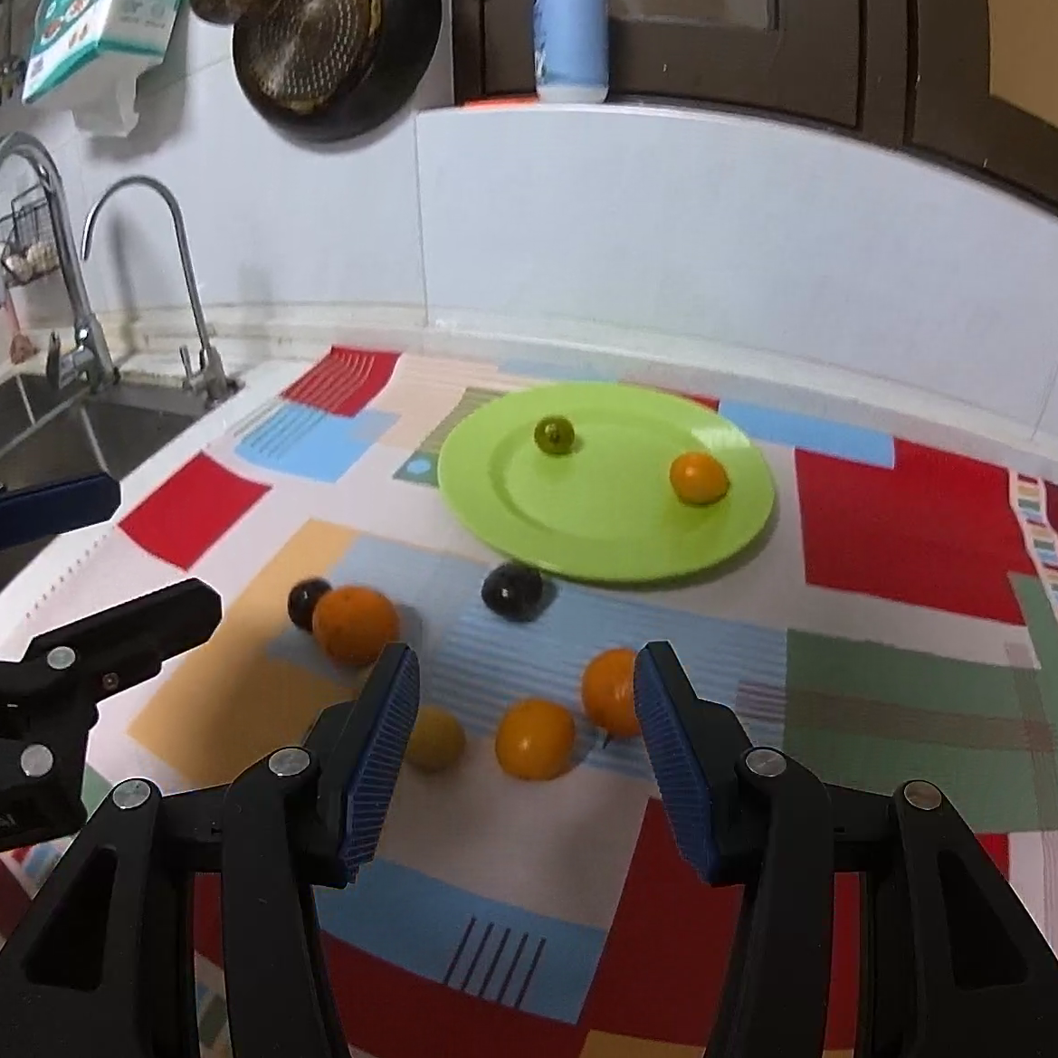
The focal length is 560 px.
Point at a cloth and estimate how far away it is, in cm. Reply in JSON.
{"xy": [907, 518], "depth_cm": 33.7}
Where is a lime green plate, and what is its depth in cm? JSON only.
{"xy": [609, 534], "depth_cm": 32.6}
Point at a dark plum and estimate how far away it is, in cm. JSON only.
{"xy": [510, 589], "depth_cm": 26.9}
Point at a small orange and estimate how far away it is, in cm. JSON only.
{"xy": [697, 478], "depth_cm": 33.3}
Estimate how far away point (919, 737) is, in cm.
20.8
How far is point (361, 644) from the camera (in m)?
0.239
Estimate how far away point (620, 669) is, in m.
0.218
